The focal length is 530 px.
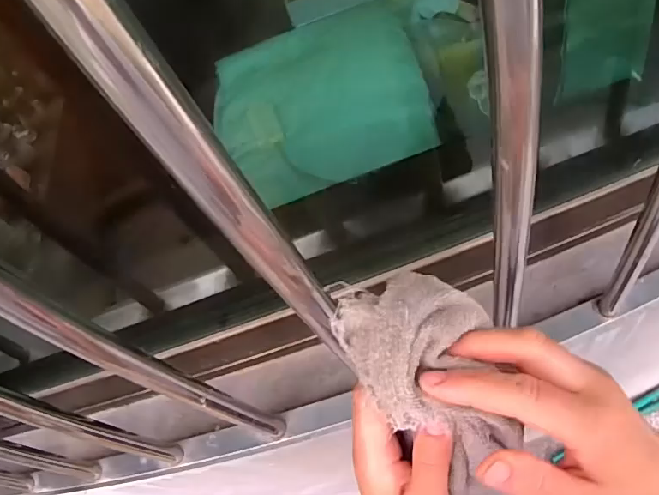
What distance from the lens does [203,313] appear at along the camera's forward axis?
2.172 feet

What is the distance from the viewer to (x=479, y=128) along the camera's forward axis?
1.020 metres

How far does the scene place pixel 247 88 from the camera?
3.858 ft

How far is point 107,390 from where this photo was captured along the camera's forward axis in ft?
2.043

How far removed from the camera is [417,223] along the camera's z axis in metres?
0.634

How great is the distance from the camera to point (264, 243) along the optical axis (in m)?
0.225

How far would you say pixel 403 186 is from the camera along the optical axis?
2.068 feet

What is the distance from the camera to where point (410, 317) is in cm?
24.5

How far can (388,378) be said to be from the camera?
24.0 cm
